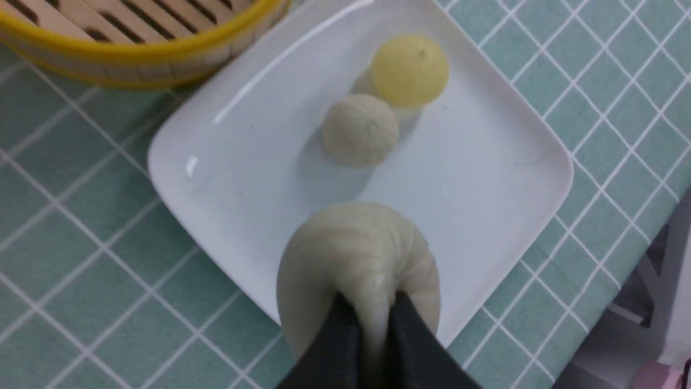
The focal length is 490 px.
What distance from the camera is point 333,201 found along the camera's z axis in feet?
1.056

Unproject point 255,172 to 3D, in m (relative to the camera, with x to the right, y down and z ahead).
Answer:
(-0.059, -0.018, 0.309)

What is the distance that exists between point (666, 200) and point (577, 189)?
0.089m

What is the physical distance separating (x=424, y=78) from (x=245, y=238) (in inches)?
5.93

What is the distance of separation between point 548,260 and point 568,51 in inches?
6.78

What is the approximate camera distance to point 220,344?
294 mm

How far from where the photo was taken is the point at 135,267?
28.7cm

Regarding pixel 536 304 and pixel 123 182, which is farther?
pixel 536 304

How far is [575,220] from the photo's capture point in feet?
1.246

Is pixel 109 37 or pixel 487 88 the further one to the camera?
pixel 487 88

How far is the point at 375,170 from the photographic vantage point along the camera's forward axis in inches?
13.13

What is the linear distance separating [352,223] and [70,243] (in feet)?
0.747

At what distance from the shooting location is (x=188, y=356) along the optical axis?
288mm

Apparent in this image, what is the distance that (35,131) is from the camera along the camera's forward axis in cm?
28.4

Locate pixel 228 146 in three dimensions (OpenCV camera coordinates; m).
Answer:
(-0.075, -0.034, 0.305)

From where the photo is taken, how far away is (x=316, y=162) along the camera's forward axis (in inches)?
12.68

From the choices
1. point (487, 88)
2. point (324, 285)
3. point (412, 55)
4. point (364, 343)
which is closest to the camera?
point (364, 343)

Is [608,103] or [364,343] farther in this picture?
[608,103]

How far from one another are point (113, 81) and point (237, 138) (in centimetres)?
7.5

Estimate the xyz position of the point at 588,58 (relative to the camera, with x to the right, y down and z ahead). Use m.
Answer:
(0.198, -0.118, 0.405)

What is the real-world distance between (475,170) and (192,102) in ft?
0.657

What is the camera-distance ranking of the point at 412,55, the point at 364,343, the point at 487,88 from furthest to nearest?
the point at 487,88
the point at 412,55
the point at 364,343

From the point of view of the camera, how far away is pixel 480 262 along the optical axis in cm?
34.8
